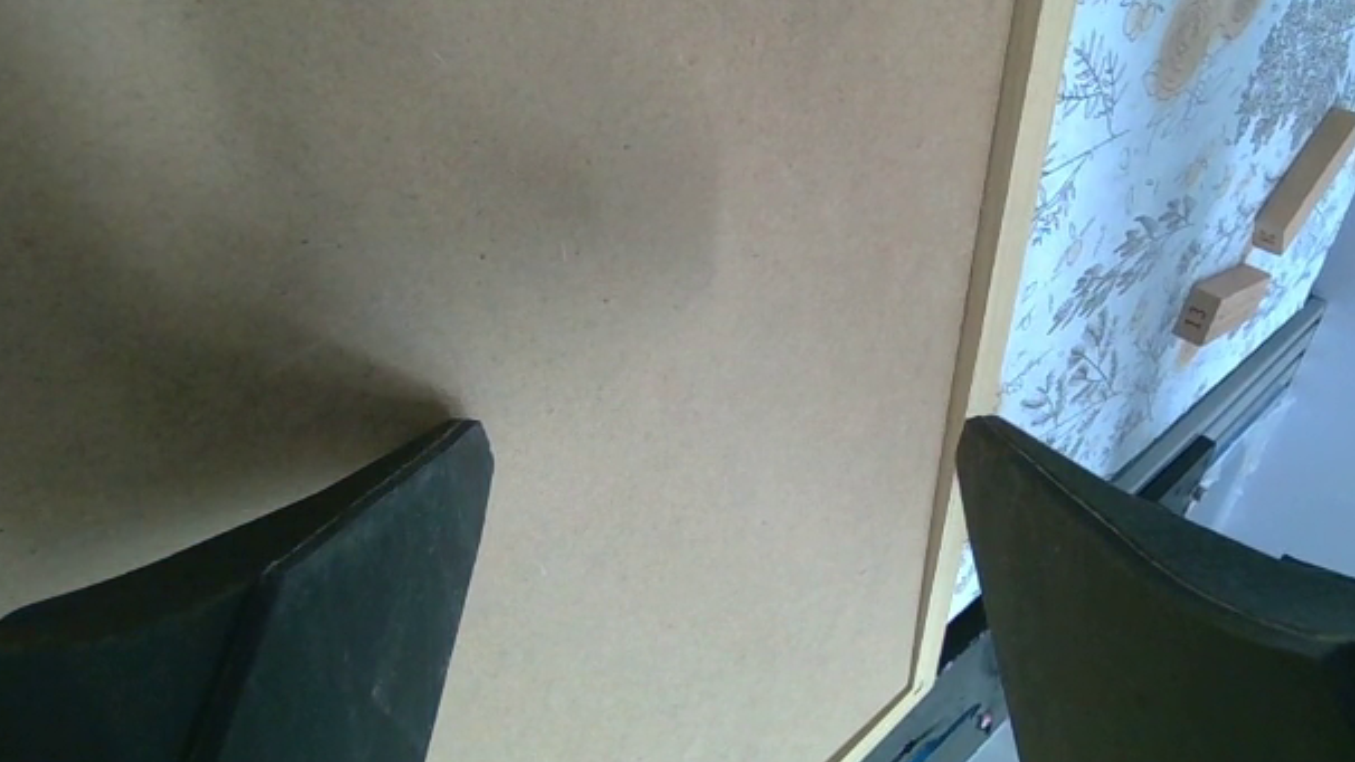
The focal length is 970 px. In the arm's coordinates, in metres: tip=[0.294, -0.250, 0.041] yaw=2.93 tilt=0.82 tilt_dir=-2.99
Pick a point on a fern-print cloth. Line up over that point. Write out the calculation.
Fern-print cloth: pixel (1251, 5)
Spot straight below the gripper: (611, 348)
Offset right in the image ≈ 0.282 m
Offset up in the image ≈ -0.003 m
Image right, in the arm's axes = (cos(yaw), sin(yaw)) = (cos(2.93), sin(2.93)) = (-0.978, 0.210)
Image up, in the arm's axes = (-sin(yaw), cos(yaw)) = (-0.210, -0.978)
Move = offset right × image right + offset up × image up = 0.282 × (-0.978, 0.210) + (-0.003) × (-0.210, -0.978) = (-0.275, 0.062) m
Target = tip + move = (0.294, -0.250) + (-0.275, 0.062) = (0.019, -0.188) m
Distance to move = √((-0.275)² + 0.062²) = 0.282 m
Lined up to begin with (within 0.02 m)? 0.282 ≥ 0.02, so no
